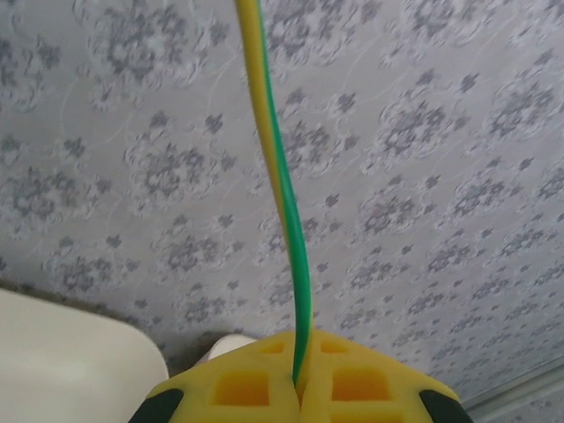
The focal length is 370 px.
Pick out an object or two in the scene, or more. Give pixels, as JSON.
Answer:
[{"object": "thin yellow-and-green wire", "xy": [276, 173]}]

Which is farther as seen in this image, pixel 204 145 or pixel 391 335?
pixel 391 335

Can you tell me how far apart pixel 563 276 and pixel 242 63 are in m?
0.500

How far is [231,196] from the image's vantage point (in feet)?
0.931

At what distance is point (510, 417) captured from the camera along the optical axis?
0.750 m

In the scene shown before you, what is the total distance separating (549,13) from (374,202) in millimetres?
172

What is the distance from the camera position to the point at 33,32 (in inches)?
7.45

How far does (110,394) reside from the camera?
32.7 centimetres

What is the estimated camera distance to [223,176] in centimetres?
27.0

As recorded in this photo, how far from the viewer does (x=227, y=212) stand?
29.4cm

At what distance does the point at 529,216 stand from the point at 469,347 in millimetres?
302

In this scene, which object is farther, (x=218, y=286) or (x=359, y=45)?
(x=218, y=286)

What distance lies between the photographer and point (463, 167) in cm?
30.6

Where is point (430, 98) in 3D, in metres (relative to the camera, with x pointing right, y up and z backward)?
(0.103, 0.078, -0.254)

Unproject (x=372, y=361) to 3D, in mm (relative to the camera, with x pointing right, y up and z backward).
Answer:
(18, -29, -72)

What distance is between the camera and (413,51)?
229 millimetres

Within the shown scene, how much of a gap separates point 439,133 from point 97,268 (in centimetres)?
29.3

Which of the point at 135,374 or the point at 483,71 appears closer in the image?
the point at 483,71
